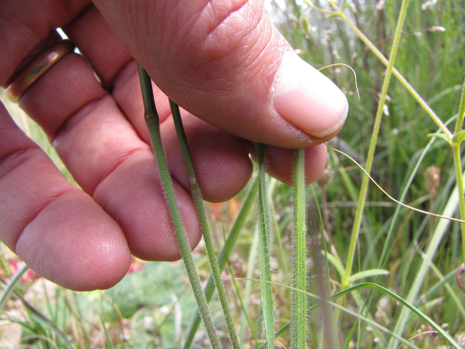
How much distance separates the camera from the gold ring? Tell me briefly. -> About 4.9in.
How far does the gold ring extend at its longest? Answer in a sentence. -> I'd put the gold ring at 0.8in.
